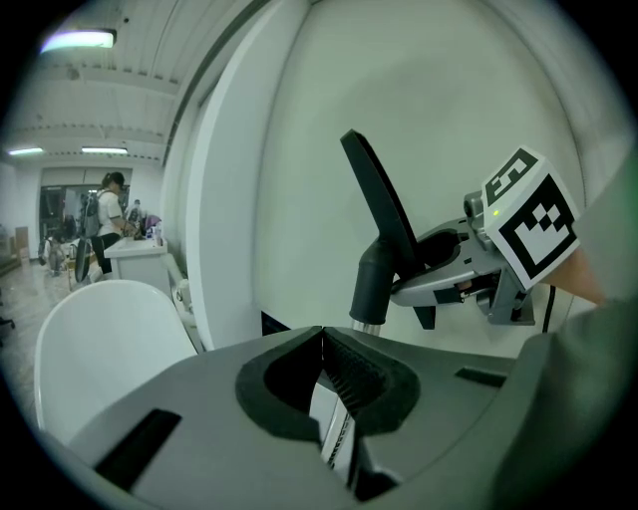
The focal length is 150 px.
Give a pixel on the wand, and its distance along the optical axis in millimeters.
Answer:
[372, 283], 137 millimeters

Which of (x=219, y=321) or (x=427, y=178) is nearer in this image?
(x=427, y=178)

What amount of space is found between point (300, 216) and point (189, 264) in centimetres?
40.4

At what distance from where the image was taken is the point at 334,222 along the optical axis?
29.3cm

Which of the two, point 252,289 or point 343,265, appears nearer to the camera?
point 343,265

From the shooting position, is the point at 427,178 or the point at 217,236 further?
the point at 217,236

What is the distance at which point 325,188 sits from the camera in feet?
0.98

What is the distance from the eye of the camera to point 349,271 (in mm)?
283

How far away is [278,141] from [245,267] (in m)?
0.39

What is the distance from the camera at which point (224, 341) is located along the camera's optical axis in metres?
0.41

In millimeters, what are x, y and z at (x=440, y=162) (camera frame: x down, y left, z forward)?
(-144, -190, 179)

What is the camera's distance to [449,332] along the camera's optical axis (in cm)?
18.5

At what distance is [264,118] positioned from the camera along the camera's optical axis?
14.90 inches

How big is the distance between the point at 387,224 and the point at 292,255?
262mm

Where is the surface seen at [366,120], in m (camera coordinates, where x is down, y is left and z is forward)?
(-0.265, -0.092, 0.233)

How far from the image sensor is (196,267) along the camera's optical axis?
35.7cm

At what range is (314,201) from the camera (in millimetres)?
315

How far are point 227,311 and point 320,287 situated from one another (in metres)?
0.33
